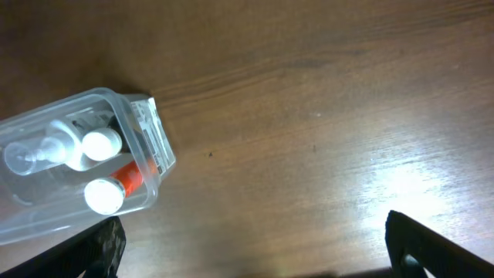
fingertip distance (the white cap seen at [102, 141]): 20 cm
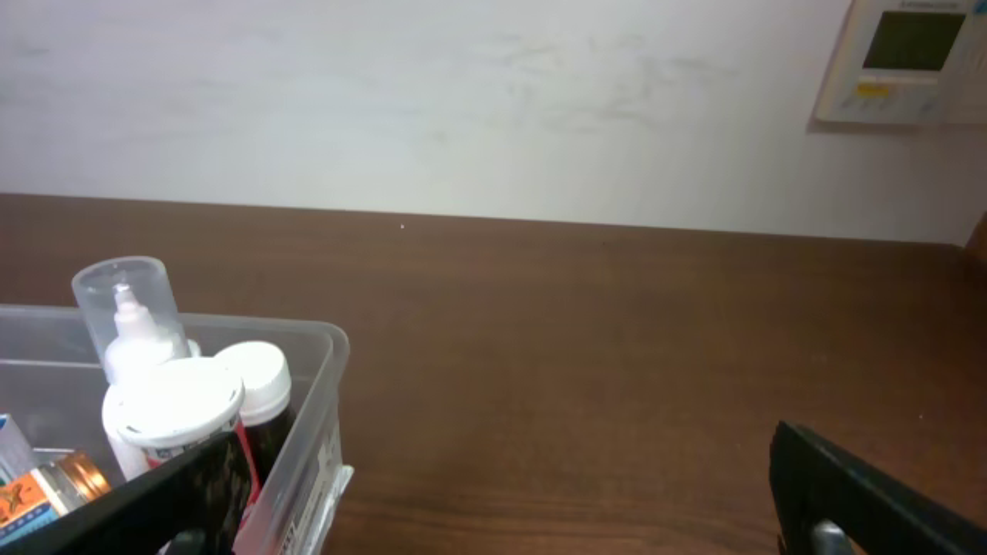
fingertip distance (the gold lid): 25 cm
